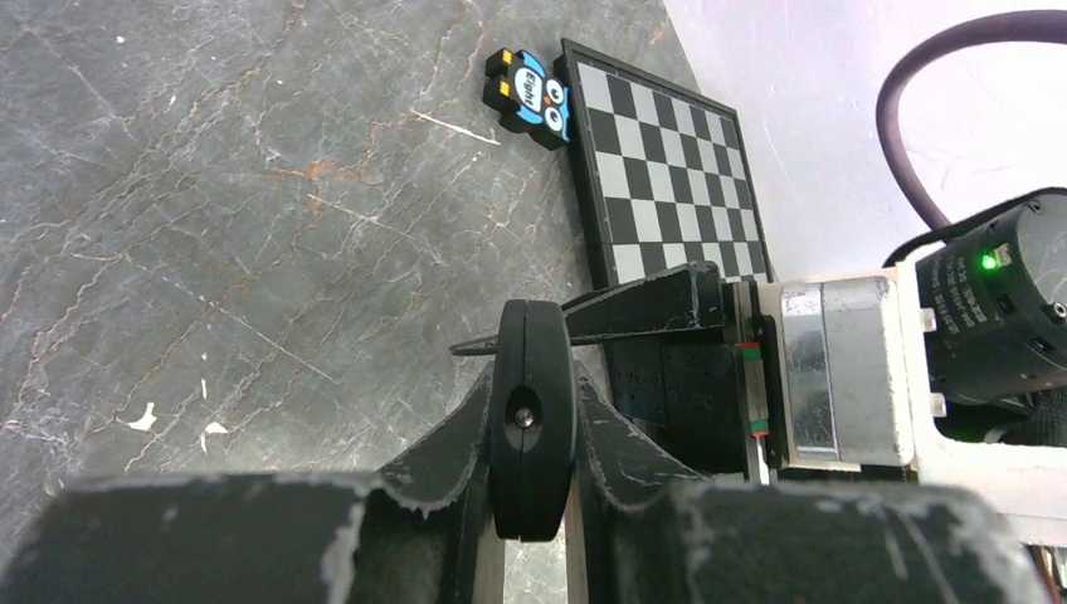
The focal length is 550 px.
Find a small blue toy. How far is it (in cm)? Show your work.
Position in the image: (524, 93)
Endpoints: (486, 62), (569, 136)
Size in pixels = √((569 − 486)² + (136 − 62)²) = 111 px
Physical size ≈ 7.6 cm
Distance = focal length × physical size ÷ size in pixels = 550 × 7.6 ÷ 111 = 37.7 cm
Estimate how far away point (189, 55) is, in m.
0.239
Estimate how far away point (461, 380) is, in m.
0.317
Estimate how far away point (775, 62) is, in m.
0.595
